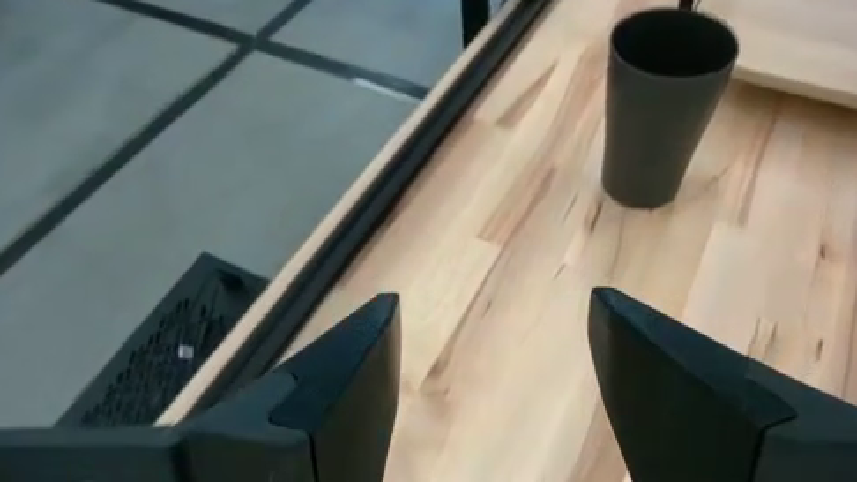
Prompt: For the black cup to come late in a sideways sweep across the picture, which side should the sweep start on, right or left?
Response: left

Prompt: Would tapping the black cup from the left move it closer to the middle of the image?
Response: no

